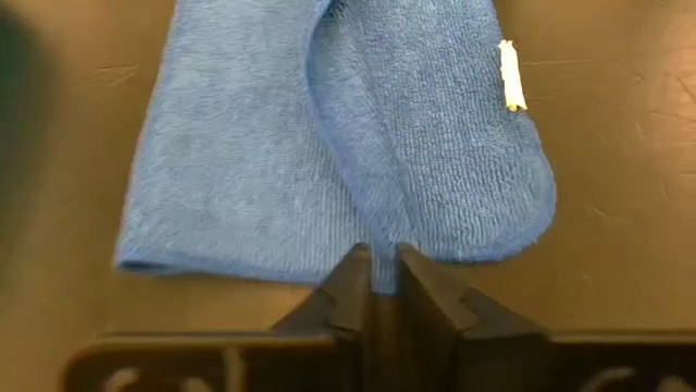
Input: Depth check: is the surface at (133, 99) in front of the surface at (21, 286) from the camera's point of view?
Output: Nope
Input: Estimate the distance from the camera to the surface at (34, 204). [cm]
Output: About 14.4 centimeters
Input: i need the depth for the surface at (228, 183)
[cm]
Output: About 13.8 centimeters
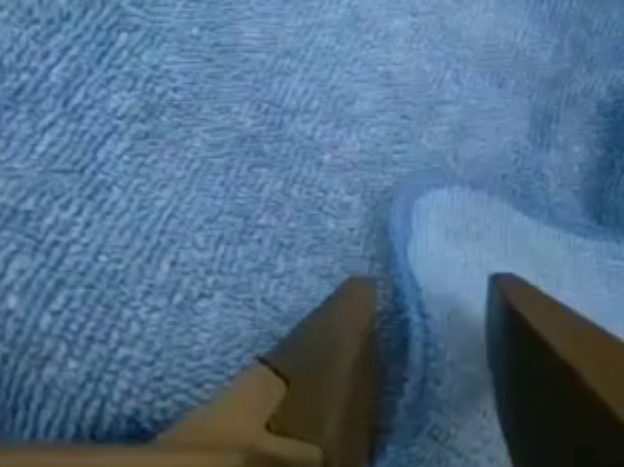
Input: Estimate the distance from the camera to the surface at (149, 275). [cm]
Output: About 10.0 centimeters
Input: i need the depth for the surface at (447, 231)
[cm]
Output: About 11.9 centimeters
